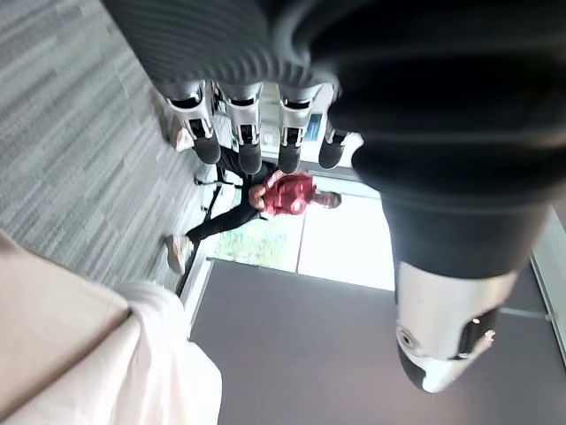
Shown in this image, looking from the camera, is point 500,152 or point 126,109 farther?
point 126,109

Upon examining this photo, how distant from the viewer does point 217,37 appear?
0.065 meters

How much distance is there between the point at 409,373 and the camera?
95 mm

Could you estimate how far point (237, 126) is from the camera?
0.516ft

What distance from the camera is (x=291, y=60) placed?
68 millimetres

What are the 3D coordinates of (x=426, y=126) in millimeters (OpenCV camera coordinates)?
(26, -19, 52)

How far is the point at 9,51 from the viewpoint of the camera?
2.004 feet

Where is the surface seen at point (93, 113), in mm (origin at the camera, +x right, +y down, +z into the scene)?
(-624, -363, 892)

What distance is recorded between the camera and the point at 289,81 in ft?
0.265

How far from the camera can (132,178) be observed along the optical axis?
1158mm

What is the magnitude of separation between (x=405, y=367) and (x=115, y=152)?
119.5 cm

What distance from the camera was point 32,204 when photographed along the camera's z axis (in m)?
0.755

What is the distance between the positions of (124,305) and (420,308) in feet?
1.072

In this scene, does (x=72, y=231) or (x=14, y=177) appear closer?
(x=14, y=177)

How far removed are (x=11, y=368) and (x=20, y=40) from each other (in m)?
0.812

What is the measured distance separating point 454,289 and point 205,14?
0.278 ft

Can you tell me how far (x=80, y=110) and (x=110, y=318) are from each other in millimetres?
837

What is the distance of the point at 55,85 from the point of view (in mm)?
747

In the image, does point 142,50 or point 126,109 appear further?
point 126,109

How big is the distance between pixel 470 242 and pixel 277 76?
64mm

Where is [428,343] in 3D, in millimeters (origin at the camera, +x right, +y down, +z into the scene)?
(39, 32, 79)

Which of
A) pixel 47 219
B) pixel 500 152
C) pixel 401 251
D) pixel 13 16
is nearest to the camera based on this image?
pixel 500 152

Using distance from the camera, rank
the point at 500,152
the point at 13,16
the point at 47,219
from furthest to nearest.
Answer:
the point at 47,219
the point at 13,16
the point at 500,152
